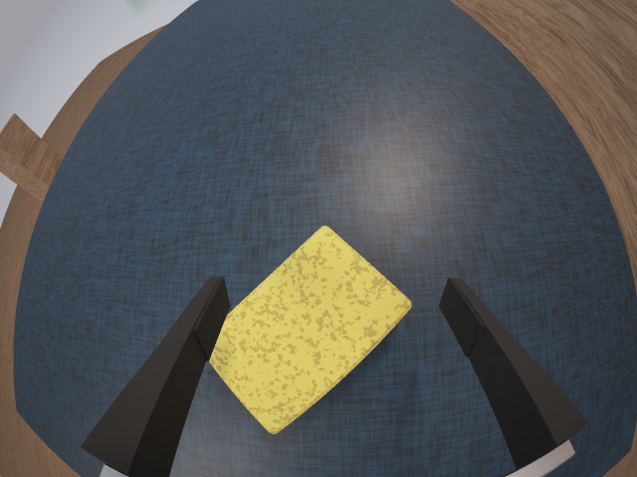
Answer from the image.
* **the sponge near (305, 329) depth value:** 12 centimeters
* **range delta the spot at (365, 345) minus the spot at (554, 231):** -4 centimeters
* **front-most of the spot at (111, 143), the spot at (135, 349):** the spot at (135, 349)
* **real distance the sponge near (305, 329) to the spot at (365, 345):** 3 centimeters
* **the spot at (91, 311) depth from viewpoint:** 16 centimeters
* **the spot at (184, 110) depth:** 25 centimeters
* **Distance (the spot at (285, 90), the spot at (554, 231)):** 29 centimeters
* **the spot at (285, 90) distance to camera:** 23 centimeters
